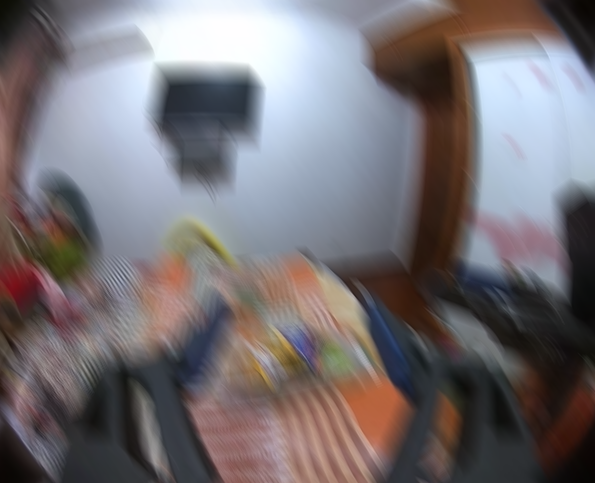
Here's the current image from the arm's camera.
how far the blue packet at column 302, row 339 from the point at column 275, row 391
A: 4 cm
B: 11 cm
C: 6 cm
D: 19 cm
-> B
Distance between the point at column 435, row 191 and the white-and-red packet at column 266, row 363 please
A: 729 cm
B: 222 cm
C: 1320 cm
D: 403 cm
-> B
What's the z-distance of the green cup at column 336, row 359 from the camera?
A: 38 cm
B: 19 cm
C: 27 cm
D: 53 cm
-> A
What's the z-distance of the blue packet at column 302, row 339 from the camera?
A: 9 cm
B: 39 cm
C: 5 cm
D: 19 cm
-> B
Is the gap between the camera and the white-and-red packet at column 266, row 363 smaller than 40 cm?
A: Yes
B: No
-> A
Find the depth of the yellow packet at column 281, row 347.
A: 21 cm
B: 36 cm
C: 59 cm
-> B
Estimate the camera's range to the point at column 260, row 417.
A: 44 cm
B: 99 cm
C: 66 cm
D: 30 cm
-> D
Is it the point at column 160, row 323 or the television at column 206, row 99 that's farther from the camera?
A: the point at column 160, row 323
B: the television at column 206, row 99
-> B
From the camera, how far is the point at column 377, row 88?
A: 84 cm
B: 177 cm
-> B
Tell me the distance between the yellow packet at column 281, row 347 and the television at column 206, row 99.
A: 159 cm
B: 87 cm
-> A
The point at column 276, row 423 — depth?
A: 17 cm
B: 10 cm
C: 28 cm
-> C
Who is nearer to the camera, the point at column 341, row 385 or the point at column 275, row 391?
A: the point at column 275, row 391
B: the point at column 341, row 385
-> A
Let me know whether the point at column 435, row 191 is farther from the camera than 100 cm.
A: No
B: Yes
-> B
